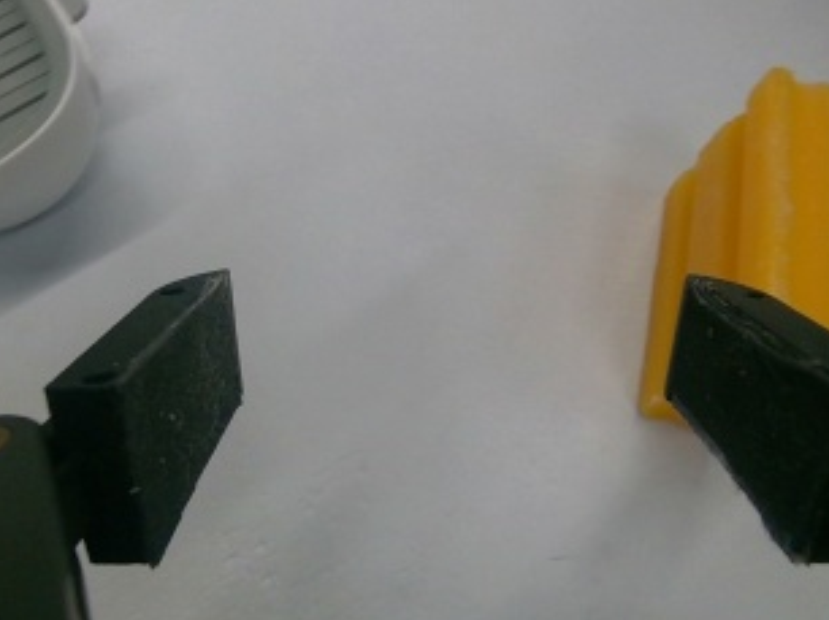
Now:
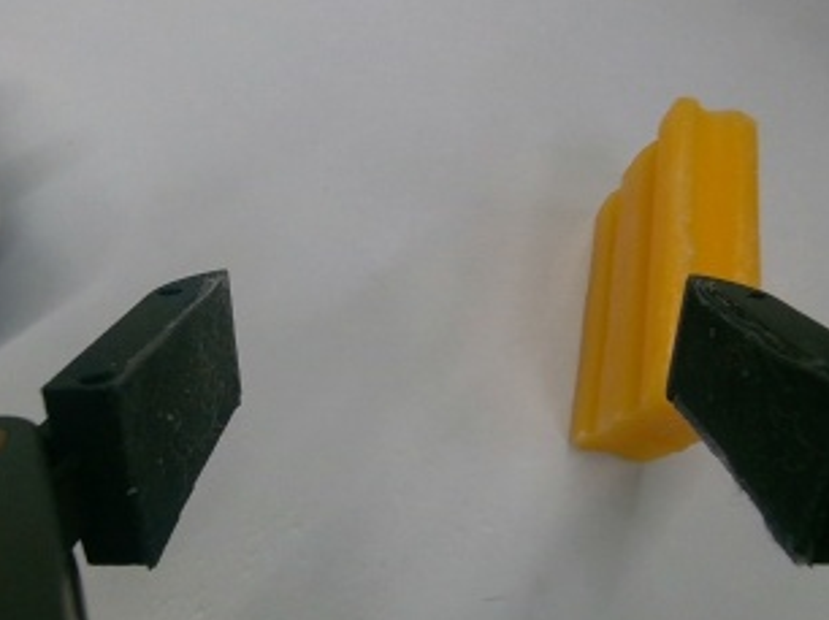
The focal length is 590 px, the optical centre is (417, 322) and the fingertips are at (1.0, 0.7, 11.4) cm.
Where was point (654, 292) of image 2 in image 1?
[746, 251]
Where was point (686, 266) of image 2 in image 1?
[785, 223]
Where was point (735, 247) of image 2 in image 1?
out of view
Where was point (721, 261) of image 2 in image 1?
[819, 222]
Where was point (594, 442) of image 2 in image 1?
[666, 409]
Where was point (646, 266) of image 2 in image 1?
[734, 230]
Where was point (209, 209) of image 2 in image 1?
[287, 161]
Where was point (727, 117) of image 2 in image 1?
[820, 90]
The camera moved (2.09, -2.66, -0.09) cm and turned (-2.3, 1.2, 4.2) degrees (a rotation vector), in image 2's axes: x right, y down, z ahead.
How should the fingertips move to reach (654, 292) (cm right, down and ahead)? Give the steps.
Same point in image 1: (746, 251)
Lens distortion: small
With the camera's turn undone = (746, 251) rotated by (2.3, -1.2, -4.2) degrees = (725, 204)
Parallax in y = 204 - 292 = -88 px
Pixels from centre = 204 - 322 = -118 px
Depth = (focal length * move down - pixels from centre * move ahead) / parallax = (590 * (-2.66) - (-118) * (-0.09)) / (-88) = (-1569.4 - 10.62) / (-88) = -1580.02 / (-88) = 18.0 cm
Right of the camera = (x - centre x) * depth / focal length = (654 - 417) * 18.0 / 590 = 7.2 cm
Down from the camera = (y - centre y) * depth / focal length = (292 - 322) * 18.0 / 590 = -0.9 cm
From the fingertips = (right, down, depth) - fingertips = (7.2, -0.9, 18.0) - (1.0, 0.7, 11.4) = (6.2, -1.6, 6.6) cm
Would the fingertips close on that exact spot? no
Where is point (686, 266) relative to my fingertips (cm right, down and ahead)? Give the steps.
Same point in image 1: (785, 223)
Lens distortion: small
With the camera's turn undone = (785, 223) rotated by (2.3, -1.2, -4.2) degrees = (762, 174)
Parallax in y = 174 - 266 = -92 px
Pixels from centre = 174 - 322 = -148 px
Depth = (focal length * move down - pixels from centre * move ahead) / parallax = (590 * (-2.66) - (-148) * (-0.09)) / (-92) = (-1569.4 - 13.32) / (-92) = -1582.72 / (-92) = 17.2 cm
Right of the camera = (x - centre x) * depth / focal length = (686 - 417) * 17.2 / 590 = 7.8 cm
Down from the camera = (y - centre y) * depth / focal length = (266 - 322) * 17.2 / 590 = -1.6 cm
From the fingertips = (right, down, depth) - fingertips = (7.8, -1.6, 17.2) - (1.0, 0.7, 11.4) = (6.8, -2.3, 5.8) cm
Would the fingertips close on that exact spot? no
